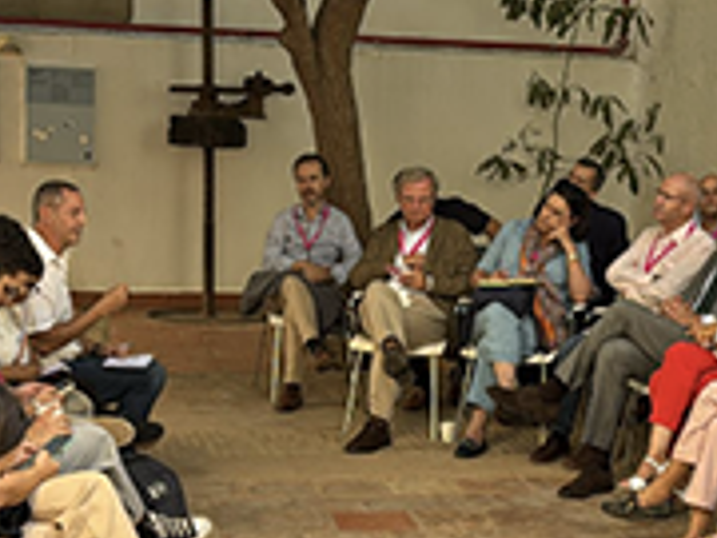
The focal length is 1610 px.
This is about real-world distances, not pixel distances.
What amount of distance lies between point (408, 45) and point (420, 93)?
34 centimetres

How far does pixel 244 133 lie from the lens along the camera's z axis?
34.8 feet

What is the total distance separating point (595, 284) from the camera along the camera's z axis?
773 centimetres

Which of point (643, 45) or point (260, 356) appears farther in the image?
point (643, 45)

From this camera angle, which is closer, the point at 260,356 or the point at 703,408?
the point at 703,408

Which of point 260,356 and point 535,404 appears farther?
point 260,356

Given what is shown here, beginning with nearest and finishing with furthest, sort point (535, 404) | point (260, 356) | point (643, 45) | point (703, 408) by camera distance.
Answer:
point (703, 408) < point (535, 404) < point (260, 356) < point (643, 45)

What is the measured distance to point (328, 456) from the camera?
7.09 m

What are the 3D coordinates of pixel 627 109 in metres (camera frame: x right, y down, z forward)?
(1.89, -1.11, 11.34)

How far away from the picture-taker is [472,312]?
7444 millimetres

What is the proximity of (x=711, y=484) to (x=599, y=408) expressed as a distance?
96cm

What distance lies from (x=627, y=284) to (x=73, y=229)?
244 cm

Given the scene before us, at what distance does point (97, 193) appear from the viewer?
35.4 ft

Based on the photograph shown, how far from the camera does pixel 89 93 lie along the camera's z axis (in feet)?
35.1

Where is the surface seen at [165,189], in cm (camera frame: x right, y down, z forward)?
(-129, -52, 1089)

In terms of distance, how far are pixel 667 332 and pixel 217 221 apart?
16.3 ft

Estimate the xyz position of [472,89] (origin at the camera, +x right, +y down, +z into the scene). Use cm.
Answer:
(80, -124, 1135)

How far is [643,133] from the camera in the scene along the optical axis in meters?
11.0

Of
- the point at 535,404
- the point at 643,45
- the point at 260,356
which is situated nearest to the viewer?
the point at 535,404

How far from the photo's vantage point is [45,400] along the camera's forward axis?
452 cm

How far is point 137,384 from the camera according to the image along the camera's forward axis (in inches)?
257

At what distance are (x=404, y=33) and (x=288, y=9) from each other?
2475 millimetres

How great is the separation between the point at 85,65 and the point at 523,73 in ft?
9.94
